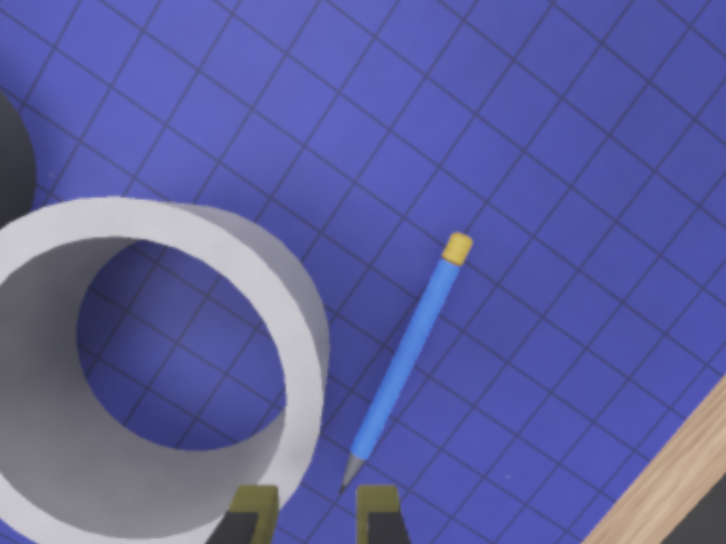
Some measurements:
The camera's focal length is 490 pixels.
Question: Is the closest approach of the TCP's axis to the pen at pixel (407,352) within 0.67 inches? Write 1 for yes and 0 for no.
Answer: 0

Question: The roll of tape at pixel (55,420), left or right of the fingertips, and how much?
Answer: left: 3.2 inches

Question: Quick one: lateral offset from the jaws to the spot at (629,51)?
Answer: right: 3.6 inches

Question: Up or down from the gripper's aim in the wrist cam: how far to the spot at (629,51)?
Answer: up: 4.4 inches

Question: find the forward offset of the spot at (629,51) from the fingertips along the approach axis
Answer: about 2.5 inches

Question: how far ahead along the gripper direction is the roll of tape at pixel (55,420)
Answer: about 1.5 inches

